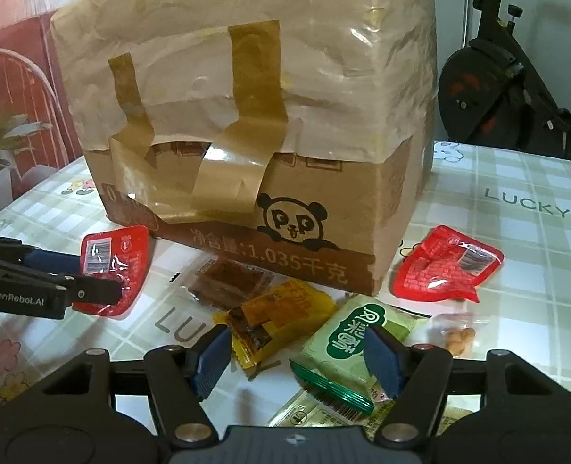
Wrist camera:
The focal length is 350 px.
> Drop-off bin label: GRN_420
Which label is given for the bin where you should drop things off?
GRN_420
> Seen from the camera, which is farther off, the yellow packet at (275,315) or the spot at (326,409)?
The yellow packet.
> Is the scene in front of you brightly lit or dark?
Brightly lit
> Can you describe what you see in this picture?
A brown cardboard box with tape on it stands on a light, patterned surface, with several small colourful packets scattered around it and black gripper parts at the edges of the view.
> camera distance: the spot at (453,339) less than the surface at (364,253)?
Yes.
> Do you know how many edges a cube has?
A cube has 12 edges.
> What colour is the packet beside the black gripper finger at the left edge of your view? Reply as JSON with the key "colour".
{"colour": "red"}
> ok so the spot at (345,339) and the surface at (555,453), which one is further away from the camera in this shot
The spot at (345,339).
